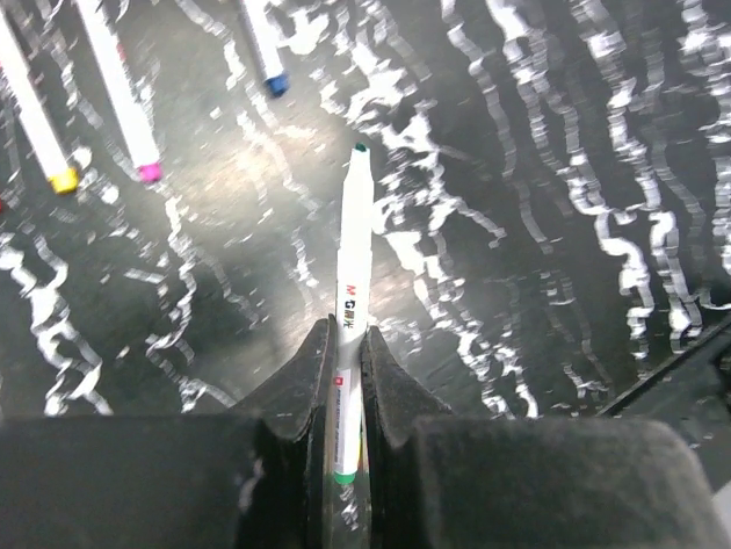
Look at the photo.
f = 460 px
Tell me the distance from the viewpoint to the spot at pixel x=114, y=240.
By my estimate, the spot at pixel x=114, y=240 is 230 mm from the camera.
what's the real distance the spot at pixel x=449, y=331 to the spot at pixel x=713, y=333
The segment joining the spot at pixel x=449, y=331 and the spot at pixel x=713, y=333 has a length of 239 mm.
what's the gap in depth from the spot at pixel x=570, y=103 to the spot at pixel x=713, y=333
Along the depth axis, the spot at pixel x=713, y=333 lies beyond the spot at pixel x=570, y=103 by 57 mm.
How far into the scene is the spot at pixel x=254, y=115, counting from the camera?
The distance from the camera to the spot at pixel x=254, y=115 is 248 mm.
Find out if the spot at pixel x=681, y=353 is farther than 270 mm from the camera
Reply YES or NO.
YES
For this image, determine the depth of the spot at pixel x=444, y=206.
In this image, the depth of the spot at pixel x=444, y=206 is roughly 288 mm.
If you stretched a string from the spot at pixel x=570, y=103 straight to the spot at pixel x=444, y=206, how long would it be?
Straight-line distance, the spot at pixel x=570, y=103 to the spot at pixel x=444, y=206: 119 mm.
